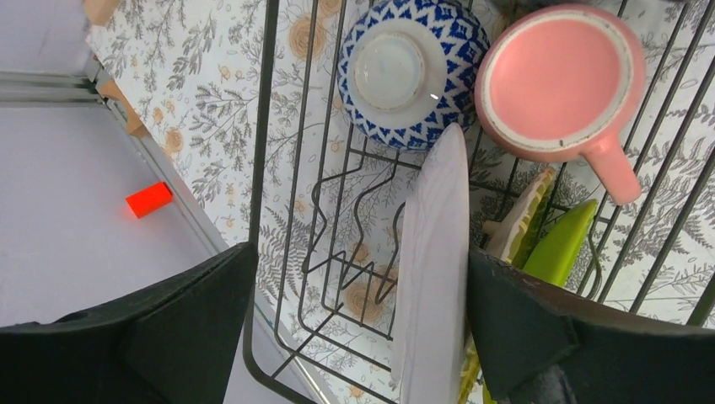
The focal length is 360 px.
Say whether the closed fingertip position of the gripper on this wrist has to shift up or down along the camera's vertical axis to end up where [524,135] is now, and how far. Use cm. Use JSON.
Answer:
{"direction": "up", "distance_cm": 5.0}

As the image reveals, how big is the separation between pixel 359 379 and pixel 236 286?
1.084 feet

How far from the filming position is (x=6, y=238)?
0.372 metres

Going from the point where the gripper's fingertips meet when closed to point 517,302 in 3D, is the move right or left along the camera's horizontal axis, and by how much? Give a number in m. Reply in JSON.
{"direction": "right", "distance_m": 0.043}

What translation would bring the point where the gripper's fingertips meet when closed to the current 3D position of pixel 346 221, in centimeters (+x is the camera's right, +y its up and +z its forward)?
(-1.1, 0.3, 21.5)

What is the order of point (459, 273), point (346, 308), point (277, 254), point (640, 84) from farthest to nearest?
point (277, 254) → point (346, 308) → point (640, 84) → point (459, 273)

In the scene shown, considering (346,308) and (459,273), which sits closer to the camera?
(459,273)

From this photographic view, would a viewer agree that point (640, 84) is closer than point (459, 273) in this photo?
No

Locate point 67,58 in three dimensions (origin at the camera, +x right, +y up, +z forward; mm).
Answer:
(-390, 197, 478)

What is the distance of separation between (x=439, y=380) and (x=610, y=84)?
0.430 feet

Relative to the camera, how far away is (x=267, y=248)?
0.419m

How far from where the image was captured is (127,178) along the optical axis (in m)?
0.506

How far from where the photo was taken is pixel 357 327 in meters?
0.390

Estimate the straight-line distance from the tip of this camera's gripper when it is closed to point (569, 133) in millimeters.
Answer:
104

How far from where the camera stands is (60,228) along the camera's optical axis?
1.353ft

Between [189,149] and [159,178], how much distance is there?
0.111 m

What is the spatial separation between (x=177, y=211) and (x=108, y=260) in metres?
0.112

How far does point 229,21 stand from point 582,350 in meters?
0.407

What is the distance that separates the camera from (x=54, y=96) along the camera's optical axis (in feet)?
1.581

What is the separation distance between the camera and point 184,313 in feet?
0.292

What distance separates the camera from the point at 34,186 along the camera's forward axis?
0.417 meters

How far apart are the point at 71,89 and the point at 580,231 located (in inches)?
24.69

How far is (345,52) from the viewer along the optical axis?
25.3cm

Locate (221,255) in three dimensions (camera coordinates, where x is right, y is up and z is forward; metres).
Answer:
(-0.047, -0.017, 0.123)

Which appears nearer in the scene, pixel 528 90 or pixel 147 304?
pixel 147 304

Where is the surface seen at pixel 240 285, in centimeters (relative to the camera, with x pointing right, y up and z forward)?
(-4.3, -2.9, 13.1)

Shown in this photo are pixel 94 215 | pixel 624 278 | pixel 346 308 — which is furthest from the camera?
pixel 94 215
